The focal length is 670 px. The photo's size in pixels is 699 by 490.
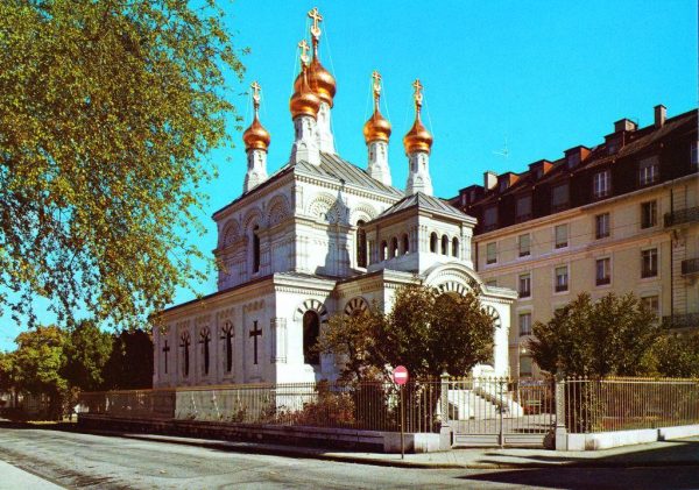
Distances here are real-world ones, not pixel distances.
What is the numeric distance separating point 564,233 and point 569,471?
30.1 m

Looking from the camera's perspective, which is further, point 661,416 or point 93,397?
point 93,397

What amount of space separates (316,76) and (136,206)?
31210 mm

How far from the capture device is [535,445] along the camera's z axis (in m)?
18.0

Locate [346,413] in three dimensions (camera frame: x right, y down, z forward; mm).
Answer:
(-88, 5104, 20328)

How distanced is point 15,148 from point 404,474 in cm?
1005

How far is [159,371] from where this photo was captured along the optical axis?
134 ft

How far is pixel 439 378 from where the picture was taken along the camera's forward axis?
62.9 ft

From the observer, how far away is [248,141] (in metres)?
42.4

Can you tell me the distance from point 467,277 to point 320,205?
8952 mm

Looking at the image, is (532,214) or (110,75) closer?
(110,75)

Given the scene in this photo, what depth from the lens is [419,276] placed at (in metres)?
30.3

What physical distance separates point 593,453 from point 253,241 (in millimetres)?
25669

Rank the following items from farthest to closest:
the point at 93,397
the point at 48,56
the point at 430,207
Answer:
the point at 93,397
the point at 430,207
the point at 48,56

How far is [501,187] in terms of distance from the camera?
49.8 meters

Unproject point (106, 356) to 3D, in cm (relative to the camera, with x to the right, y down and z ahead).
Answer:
(-1666, 767, 4616)

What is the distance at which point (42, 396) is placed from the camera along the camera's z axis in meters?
60.0

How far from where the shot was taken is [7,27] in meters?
10.5

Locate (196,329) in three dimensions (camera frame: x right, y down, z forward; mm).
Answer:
(-8375, 4649, 36781)

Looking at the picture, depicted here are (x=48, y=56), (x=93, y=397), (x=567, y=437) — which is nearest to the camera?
(x=48, y=56)

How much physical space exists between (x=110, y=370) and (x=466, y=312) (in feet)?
111

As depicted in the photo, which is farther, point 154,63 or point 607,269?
point 607,269

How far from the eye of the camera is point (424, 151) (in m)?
38.1
